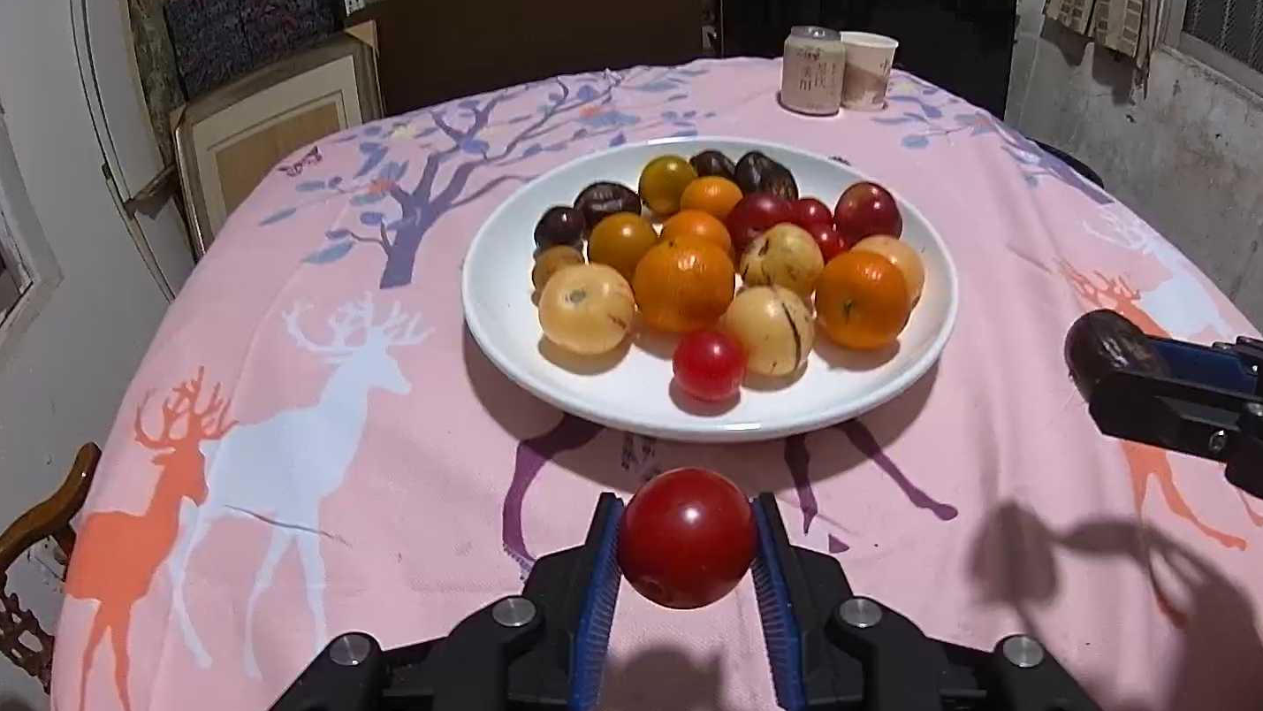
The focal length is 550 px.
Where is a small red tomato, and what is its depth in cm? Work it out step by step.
Location: (689, 530)
Edge pixels: (620, 538), (755, 538)
Size in the image = 755 - 620 = 135 px
True size ≈ 2.7 cm
Distance from the camera = focal length × true size / size in the image = 550 × 2.7 / 135 = 11.0 cm
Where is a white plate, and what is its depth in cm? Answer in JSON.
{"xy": [630, 394], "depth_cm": 23.4}
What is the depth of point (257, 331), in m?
0.264
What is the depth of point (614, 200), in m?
0.313
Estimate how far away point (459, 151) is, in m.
0.464
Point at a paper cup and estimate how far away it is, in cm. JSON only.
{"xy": [866, 51], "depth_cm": 48.0}
